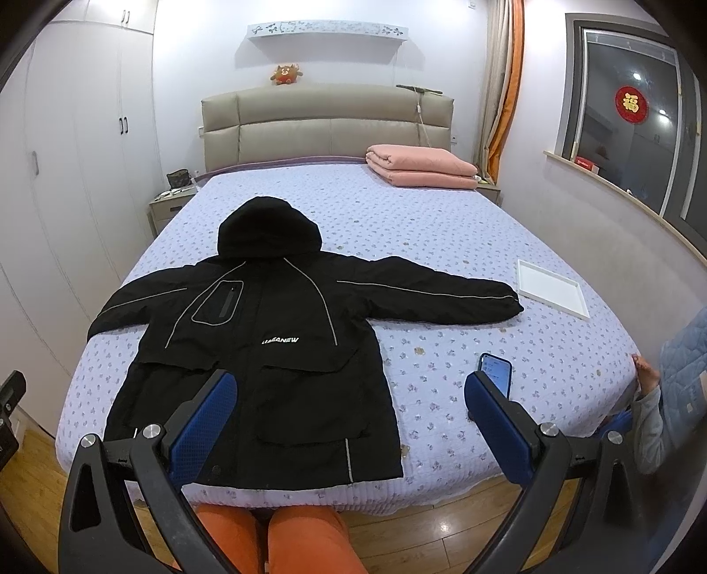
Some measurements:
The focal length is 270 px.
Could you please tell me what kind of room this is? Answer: It is a bedroom with white wardrobes along the left and a window on the right.
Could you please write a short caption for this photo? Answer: A black hooded jacket is laid out on a bed in front of two gripper arms.
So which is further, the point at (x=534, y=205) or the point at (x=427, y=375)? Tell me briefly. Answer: The point at (x=534, y=205) is further.
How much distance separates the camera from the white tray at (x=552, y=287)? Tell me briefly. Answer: I'd estimate 72.2 centimetres.
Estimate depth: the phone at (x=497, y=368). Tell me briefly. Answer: About 48.1 centimetres.
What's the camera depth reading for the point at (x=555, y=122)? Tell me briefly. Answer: The camera is 119.4 centimetres from the point at (x=555, y=122).
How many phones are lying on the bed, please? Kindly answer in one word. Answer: One
